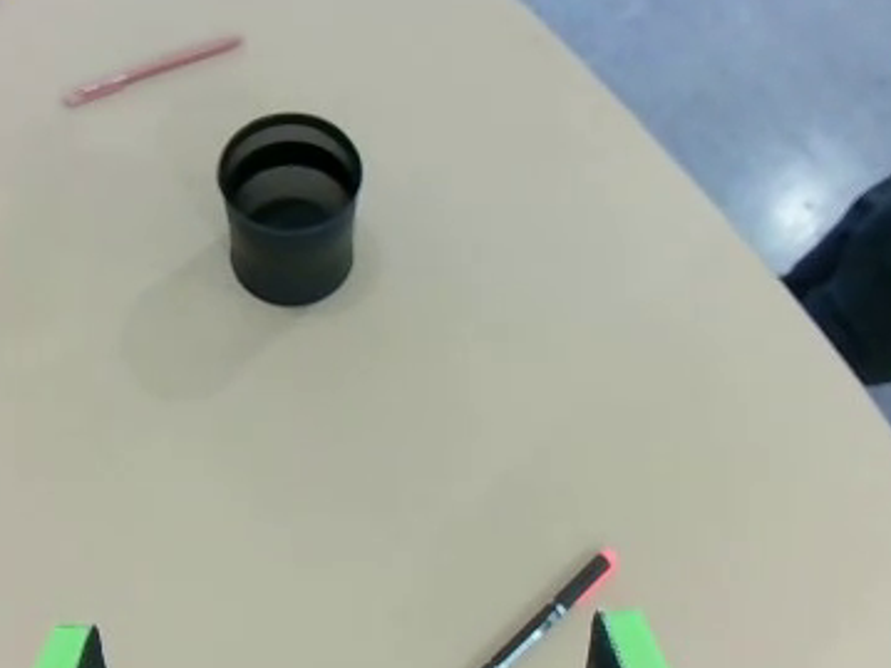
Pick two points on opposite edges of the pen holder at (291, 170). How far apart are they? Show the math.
True size: about 11.9 cm
Opposite edges: (290, 115), (290, 304)
Size in the image = 304 - 115 = 189 px
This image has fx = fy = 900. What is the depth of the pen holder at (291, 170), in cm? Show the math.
Depth = focal length * true size / size in the image = 900 * 11.9 / 189 = 56.7 cm
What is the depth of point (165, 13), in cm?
66.8
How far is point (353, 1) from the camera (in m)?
0.68
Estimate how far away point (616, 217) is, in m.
0.61
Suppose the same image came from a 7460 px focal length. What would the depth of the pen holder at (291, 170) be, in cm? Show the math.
Depth = focal length * true size / size in the image = 7460 * 11.9 / 189 = 469.7 cm
